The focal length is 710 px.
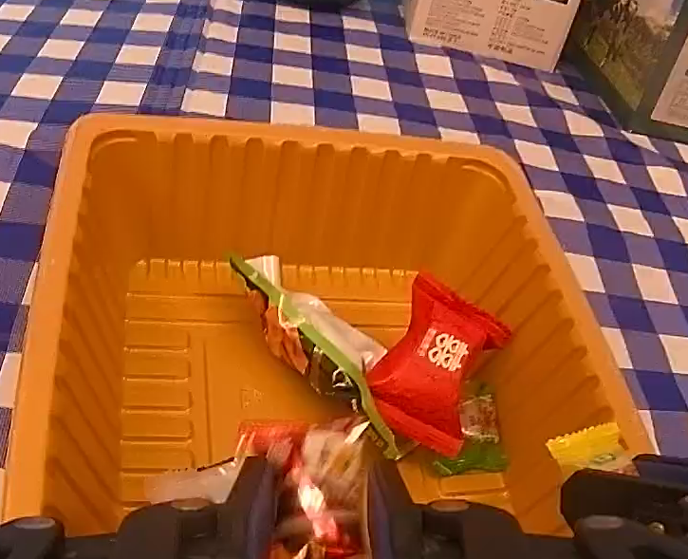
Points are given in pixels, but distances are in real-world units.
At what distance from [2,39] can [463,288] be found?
36.5 centimetres

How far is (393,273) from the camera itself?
14.23 inches

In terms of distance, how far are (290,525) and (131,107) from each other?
1.100 ft

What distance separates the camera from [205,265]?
1.102ft

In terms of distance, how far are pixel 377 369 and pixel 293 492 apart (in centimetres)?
14.2

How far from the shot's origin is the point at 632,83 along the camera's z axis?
52.9cm

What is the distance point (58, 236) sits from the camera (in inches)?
9.59

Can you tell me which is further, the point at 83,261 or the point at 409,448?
the point at 409,448

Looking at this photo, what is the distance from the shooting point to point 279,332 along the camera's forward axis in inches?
11.55

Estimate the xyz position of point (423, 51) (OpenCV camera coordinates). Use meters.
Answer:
(0.065, -0.185, 0.554)

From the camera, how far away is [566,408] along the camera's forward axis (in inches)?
10.47

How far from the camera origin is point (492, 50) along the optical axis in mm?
572

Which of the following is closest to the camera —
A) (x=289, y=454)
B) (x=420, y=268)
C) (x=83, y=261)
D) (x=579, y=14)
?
(x=289, y=454)

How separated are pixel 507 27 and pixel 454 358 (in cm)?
38.0

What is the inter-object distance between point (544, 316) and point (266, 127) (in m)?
0.149

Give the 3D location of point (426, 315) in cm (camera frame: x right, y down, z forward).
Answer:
(3.4, 1.5, 29.1)

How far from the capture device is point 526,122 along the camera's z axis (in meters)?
0.504

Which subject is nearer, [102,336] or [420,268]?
[102,336]

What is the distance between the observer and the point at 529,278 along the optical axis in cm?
30.3

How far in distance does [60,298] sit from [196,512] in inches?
5.81

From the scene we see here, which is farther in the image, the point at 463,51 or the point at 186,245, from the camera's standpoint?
the point at 463,51

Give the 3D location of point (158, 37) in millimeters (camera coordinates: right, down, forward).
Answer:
(-133, -176, 482)

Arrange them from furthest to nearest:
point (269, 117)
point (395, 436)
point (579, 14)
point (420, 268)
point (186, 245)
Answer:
point (579, 14) → point (269, 117) → point (420, 268) → point (186, 245) → point (395, 436)
